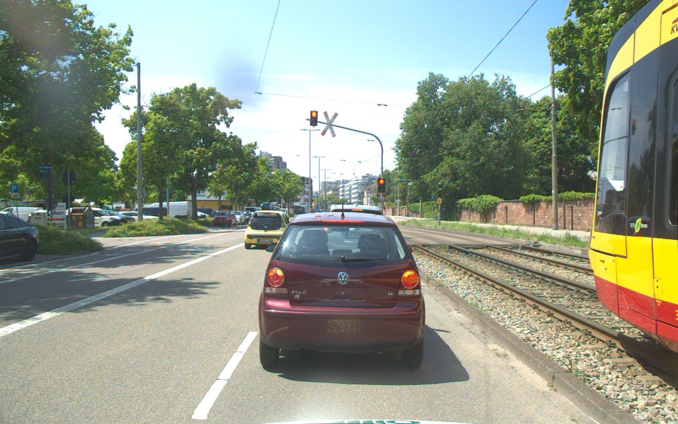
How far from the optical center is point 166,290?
10509 mm

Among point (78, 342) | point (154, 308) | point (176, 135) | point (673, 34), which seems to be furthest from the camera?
point (176, 135)

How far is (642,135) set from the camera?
205 inches

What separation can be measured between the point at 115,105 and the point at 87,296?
1861 centimetres

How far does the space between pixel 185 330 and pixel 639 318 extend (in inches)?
201

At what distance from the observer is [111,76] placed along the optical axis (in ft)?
76.1

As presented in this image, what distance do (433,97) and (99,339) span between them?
71.6m

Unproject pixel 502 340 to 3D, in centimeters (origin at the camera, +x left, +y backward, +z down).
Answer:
(-190, -688, 152)

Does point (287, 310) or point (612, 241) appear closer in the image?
point (287, 310)

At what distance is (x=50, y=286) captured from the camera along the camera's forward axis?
11.3 meters

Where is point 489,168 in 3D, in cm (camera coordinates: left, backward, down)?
(-1679, -6590, -447)

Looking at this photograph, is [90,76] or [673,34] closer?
[673,34]

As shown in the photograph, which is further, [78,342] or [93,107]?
[93,107]

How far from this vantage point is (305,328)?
499 centimetres

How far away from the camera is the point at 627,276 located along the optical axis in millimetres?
5488

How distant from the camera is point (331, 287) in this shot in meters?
5.16

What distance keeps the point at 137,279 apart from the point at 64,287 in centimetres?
146

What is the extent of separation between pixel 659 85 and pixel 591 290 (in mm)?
2551

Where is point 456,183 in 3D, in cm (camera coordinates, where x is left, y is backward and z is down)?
(-1343, -6868, -287)

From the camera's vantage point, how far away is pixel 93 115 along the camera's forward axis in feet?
78.1

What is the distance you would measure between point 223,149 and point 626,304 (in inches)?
1767

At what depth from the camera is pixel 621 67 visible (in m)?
5.85

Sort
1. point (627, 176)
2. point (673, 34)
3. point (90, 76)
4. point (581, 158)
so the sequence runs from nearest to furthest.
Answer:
point (673, 34) → point (627, 176) → point (581, 158) → point (90, 76)
